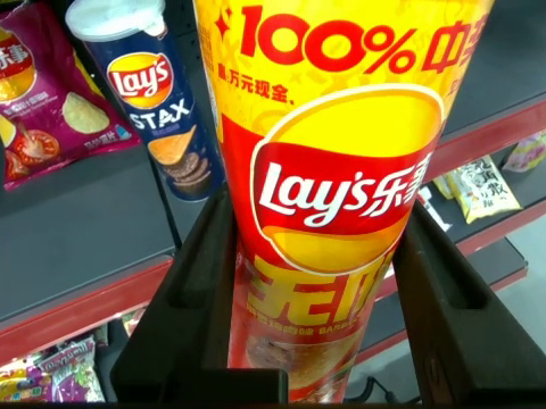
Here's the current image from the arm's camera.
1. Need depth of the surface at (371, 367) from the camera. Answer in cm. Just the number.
107.5
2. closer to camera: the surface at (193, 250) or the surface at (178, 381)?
surface at (178, 381)
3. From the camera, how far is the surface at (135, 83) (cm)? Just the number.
28.2
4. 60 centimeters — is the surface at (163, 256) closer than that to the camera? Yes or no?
Yes
